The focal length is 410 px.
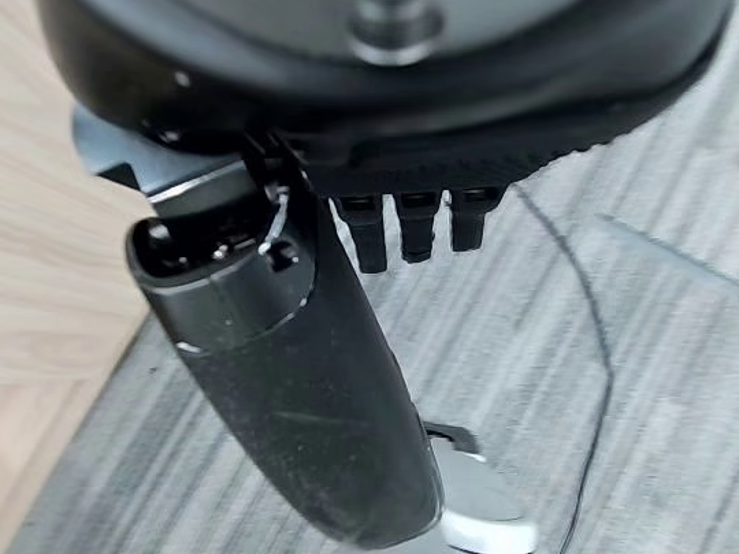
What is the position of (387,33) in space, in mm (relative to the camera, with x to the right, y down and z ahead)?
(2, -26, 45)

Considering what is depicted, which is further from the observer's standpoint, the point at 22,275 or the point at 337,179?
the point at 22,275

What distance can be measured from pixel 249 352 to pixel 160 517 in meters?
0.663

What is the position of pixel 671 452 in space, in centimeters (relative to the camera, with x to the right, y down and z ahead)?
(41.1, 23.8, 54.3)

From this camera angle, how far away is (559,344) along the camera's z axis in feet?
1.900

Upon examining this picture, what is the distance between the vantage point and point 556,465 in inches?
21.65

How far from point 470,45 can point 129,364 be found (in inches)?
27.37

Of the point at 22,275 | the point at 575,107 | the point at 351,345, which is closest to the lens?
the point at 575,107

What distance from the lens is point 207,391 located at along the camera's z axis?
73 millimetres

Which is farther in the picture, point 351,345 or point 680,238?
point 680,238

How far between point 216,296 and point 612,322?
0.638 m

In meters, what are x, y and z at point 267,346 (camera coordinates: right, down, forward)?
(-0.017, 0.011, 0.067)

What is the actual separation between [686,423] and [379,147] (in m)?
0.690

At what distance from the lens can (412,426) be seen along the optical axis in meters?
0.098

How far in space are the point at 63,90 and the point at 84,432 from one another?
48.2 cm

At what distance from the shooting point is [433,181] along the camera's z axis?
66mm

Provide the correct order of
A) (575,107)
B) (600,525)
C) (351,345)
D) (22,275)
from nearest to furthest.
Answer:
1. (575,107)
2. (351,345)
3. (22,275)
4. (600,525)

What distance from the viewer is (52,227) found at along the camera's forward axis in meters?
0.417

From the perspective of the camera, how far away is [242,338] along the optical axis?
6.5cm

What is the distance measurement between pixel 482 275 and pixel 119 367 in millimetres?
556

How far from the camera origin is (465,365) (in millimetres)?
581

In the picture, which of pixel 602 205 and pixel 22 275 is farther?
pixel 602 205

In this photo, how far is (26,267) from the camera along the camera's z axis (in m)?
0.410
